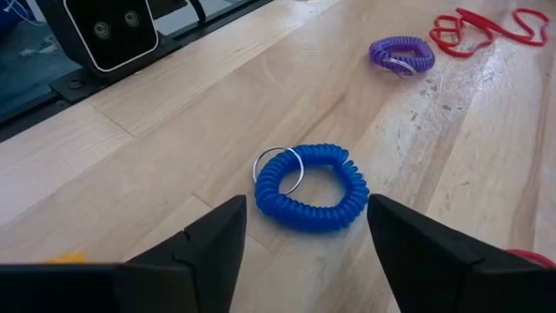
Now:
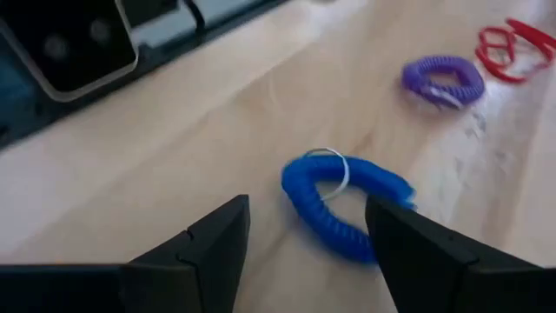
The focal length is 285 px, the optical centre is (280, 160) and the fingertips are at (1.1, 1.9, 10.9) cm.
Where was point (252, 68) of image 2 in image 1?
[246, 50]
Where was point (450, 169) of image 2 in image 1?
[405, 119]
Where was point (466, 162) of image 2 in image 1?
[418, 113]
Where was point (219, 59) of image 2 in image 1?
[219, 45]
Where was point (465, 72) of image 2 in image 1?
[419, 48]
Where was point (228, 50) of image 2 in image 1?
[226, 38]
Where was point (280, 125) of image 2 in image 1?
[273, 91]
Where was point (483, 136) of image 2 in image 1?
[433, 95]
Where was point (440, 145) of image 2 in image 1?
[399, 101]
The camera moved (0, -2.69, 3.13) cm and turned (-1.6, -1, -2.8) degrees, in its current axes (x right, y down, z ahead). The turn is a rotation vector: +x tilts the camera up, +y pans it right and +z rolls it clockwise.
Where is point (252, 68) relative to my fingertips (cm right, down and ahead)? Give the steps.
Same point in image 1: (246, 50)
Lens distortion: small
Corrected for the turn = (246, 50) rotated by (1.6, 1, 2.8) degrees = (256, 40)
Parallax in y = 40 - 68 = -28 px
Pixels from centre = 40 - 160 = -120 px
Depth = (focal length × move down - pixels from centre × move ahead) / parallax = (285 × (-2.69) - (-120) × 3.13) / (-28) = (-766.65 - (-375.6)) / (-28) = -391.05 / (-28) = 14.0 cm
Right of the camera = (x - centre x) × depth / focal length = (252 - 280) × 14.0 / 285 = -1.4 cm
Down from the camera = (y - centre y) × depth / focal length = (68 - 160) × 14.0 / 285 = -4.5 cm
Offset = (right, down, depth) - fingertips = (-1.4, -4.5, 14.0) - (1.1, 1.9, 10.9) = (-2.5, -6.4, 3.1) cm
Between the fingers? no
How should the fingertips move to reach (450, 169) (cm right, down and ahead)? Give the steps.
Same point in image 1: (405, 119)
Lens distortion: small
Corrected for the turn = (405, 119) rotated by (1.6, 1, 2.8) degrees = (414, 117)
Parallax in y = 117 - 169 = -52 px
Pixels from centre = 117 - 160 = -43 px
Depth = (focal length × move down - pixels from centre × move ahead) / parallax = (285 × (-2.69) - (-43) × 3.13) / (-52) = (-766.65 - (-134.59)) / (-52) = -632.06 / (-52) = 12.2 cm
Right of the camera = (x - centre x) × depth / focal length = (450 - 280) × 12.2 / 285 = 7.3 cm
Down from the camera = (y - centre y) × depth / focal length = (169 - 160) × 12.2 / 285 = 0.4 cm
Offset = (right, down, depth) - fingertips = (7.3, 0.4, 12.2) - (1.1, 1.9, 10.9) = (6.2, -1.5, 1.3) cm
Between the fingers? no
